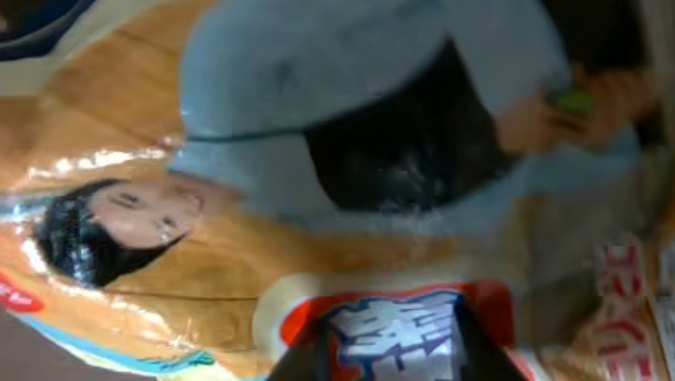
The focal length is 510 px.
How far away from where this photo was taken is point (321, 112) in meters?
0.083

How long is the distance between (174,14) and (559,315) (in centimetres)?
8.6

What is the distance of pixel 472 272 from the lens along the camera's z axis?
0.290 feet

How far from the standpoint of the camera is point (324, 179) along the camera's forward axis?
86 millimetres

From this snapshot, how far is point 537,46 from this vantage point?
3.21 inches

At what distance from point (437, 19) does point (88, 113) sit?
0.058m

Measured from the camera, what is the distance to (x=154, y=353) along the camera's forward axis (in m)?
0.102

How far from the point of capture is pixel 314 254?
0.090 metres

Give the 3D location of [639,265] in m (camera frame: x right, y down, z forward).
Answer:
(0.058, 0.015, 0.093)

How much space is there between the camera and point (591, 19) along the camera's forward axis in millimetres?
82

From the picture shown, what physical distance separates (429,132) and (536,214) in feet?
0.080

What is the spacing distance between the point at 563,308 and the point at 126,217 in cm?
8.0

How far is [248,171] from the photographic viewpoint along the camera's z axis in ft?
0.282

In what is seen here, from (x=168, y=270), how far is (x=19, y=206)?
0.086 feet

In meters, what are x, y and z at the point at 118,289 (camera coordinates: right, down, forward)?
(-0.038, 0.017, 0.093)

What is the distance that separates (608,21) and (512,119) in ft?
0.079

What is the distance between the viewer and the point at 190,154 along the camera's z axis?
0.086 metres

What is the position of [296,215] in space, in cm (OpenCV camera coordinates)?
(-0.7, 0.4, 8.8)
